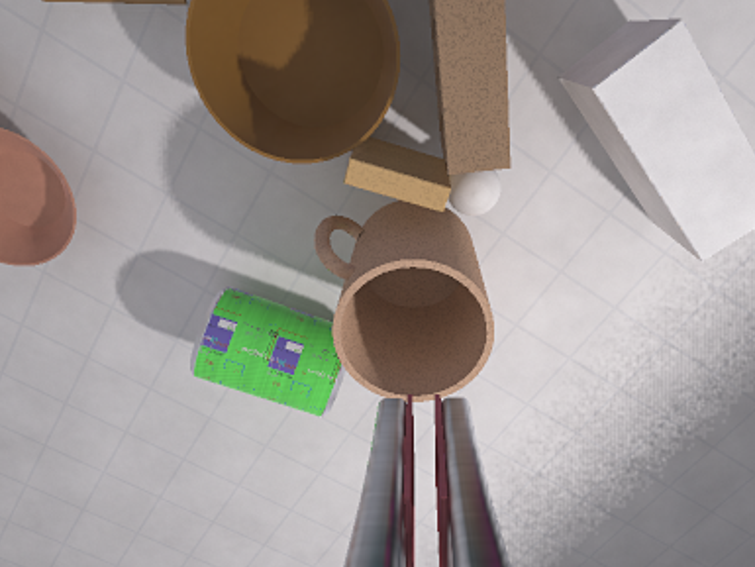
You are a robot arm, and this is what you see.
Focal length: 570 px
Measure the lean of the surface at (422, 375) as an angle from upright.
roughly 0 deg
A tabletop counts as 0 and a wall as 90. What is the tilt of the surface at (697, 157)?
roughly 0 deg
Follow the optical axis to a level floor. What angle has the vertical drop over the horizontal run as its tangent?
roughly 66 deg
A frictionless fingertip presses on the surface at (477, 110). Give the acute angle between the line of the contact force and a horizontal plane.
roughly 90 deg
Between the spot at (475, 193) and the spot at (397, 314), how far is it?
roughly 4.7 in
